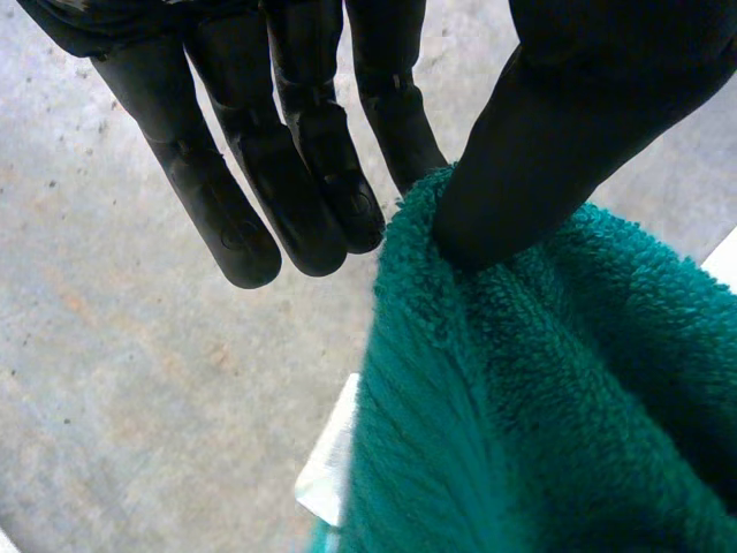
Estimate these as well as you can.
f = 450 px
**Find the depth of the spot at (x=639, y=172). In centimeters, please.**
79

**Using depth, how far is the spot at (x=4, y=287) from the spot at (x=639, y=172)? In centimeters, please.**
100

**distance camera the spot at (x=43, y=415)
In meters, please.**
0.58

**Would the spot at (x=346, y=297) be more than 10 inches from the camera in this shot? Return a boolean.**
True

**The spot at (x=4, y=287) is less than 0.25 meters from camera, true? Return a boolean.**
False

